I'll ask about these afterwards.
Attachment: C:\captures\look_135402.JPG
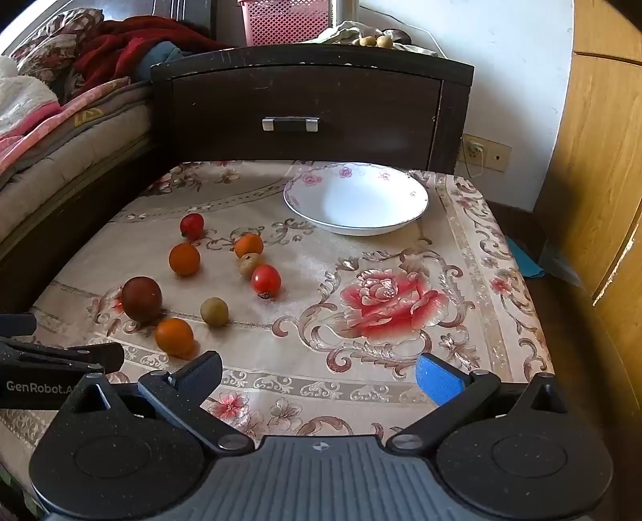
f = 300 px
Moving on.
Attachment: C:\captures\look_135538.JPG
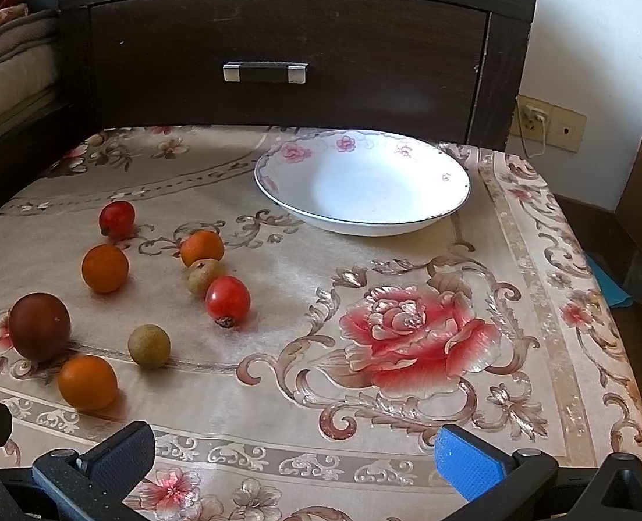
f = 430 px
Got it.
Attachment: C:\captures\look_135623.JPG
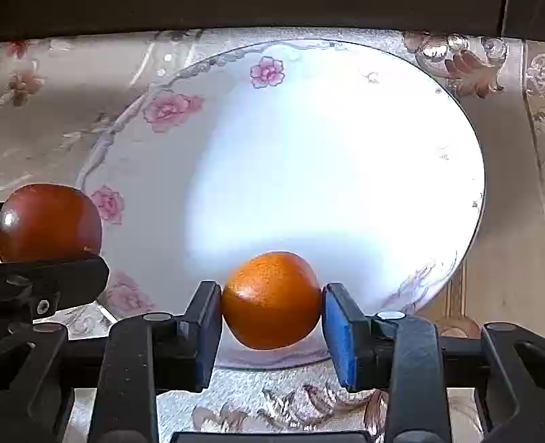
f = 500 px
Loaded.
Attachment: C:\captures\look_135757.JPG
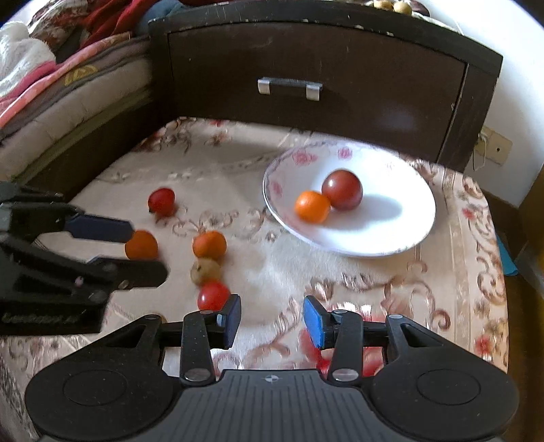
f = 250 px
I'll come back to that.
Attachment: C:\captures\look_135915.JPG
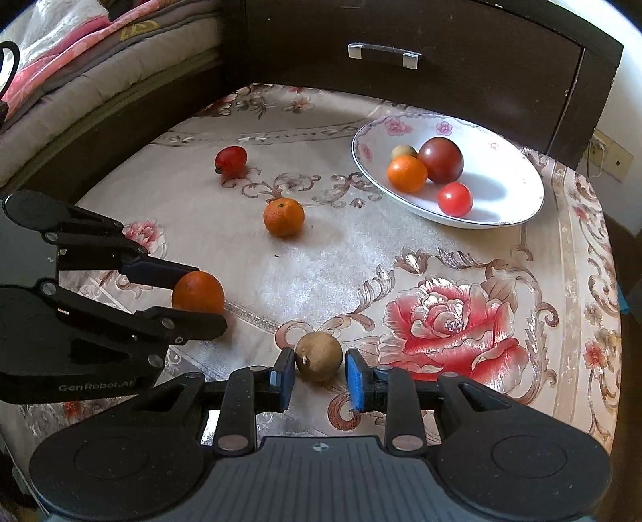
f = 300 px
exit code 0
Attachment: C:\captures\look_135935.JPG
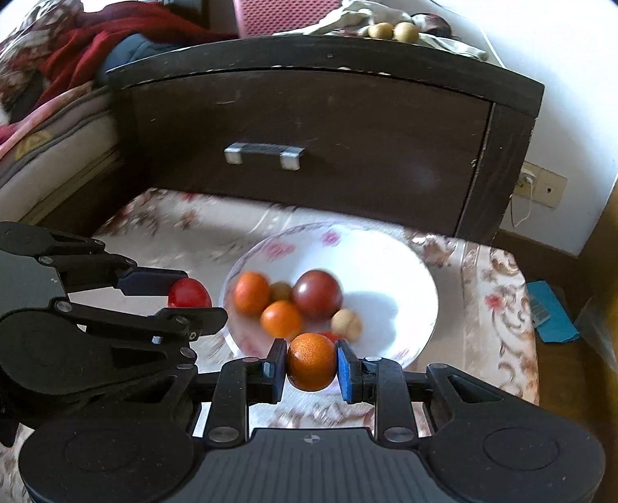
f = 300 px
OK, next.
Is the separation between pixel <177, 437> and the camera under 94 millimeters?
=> Yes
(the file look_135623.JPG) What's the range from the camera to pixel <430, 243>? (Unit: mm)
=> Maybe 194 millimeters.
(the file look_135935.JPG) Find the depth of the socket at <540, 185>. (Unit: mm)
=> The socket at <540, 185> sits about 558 millimeters away.
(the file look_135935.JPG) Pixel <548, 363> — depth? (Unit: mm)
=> 489 millimeters from the camera.
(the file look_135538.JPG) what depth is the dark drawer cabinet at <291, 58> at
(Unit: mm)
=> 441 millimeters, roughly.
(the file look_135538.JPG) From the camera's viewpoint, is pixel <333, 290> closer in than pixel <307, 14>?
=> Yes
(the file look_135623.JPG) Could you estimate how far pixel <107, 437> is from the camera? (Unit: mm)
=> Pixel <107, 437> sits about 61 millimeters away.
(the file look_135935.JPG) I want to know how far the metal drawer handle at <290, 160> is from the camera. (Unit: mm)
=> I'd estimate 314 millimeters.
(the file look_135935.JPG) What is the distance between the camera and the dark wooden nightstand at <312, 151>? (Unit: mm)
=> It's roughly 317 millimeters from the lens.
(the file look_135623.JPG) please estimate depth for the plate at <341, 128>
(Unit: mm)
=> The depth is 256 millimeters.
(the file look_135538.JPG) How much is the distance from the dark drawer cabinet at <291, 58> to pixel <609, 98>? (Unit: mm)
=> Straight line: 729 millimeters.
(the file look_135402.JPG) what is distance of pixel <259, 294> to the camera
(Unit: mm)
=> The camera is 275 millimeters from pixel <259, 294>.
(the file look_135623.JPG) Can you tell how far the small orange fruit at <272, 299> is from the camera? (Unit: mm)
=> I'd estimate 137 millimeters.
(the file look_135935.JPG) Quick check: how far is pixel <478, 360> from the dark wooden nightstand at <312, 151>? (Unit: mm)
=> Estimated: 269 millimeters.
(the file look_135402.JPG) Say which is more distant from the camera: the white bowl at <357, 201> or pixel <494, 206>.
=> Pixel <494, 206> is the farther one.
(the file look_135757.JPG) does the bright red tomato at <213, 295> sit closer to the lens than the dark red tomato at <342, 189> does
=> Yes
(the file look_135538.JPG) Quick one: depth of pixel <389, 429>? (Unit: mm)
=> I'd estimate 209 millimeters.
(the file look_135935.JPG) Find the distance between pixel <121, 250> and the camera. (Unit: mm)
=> That's 349 millimeters.
